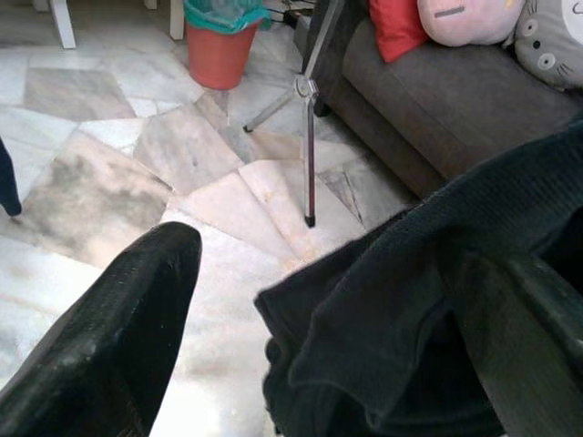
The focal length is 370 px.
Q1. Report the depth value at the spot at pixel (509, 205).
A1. The camera is 3.5 inches from the spot at pixel (509, 205).

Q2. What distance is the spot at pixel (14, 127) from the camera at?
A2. 38.4 inches or so.

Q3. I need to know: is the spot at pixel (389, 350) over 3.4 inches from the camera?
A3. Yes.

